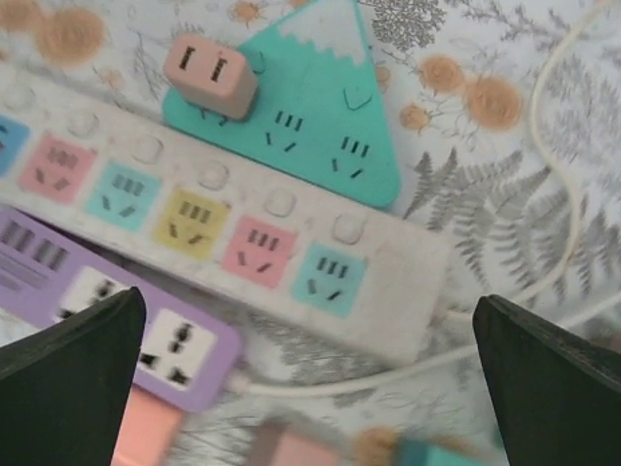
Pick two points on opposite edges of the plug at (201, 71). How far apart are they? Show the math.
Actual size: about 4.9 cm
Edge pixels: (167, 57), (255, 94)
Apparent size = sqrt((255 - 167)^2 + (94 - 57)^2) = 95 px
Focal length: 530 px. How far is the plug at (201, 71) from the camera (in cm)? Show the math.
Distance from the camera = focal length * actual size / apparent size = 530 * 4.9 / 95 = 27.3 cm
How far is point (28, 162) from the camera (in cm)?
30.0
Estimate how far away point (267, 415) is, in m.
0.302
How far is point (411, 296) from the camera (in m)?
0.293
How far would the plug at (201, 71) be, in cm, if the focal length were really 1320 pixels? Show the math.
Distance from the camera = focal length * actual size / apparent size = 1320 * 4.9 / 95 = 68.1 cm
